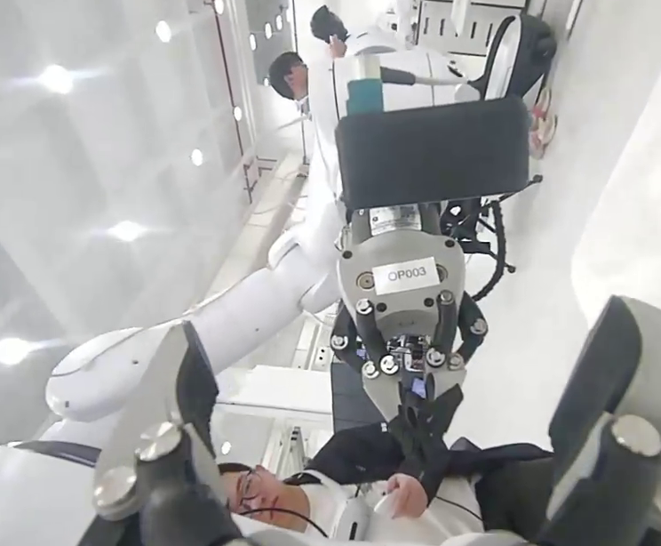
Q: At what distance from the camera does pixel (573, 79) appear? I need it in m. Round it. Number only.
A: 2.1
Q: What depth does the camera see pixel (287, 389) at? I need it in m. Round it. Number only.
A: 5.4
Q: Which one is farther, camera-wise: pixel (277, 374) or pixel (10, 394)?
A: pixel (277, 374)
